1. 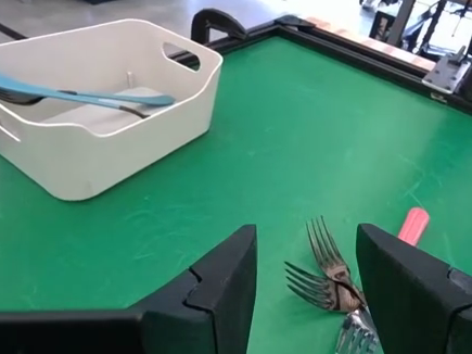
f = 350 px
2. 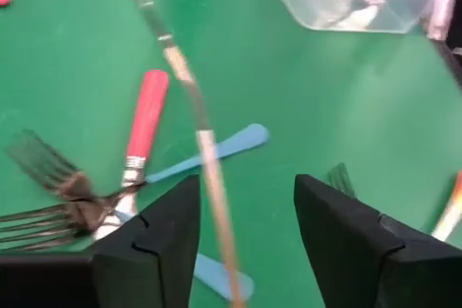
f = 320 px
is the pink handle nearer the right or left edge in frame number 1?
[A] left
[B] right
B
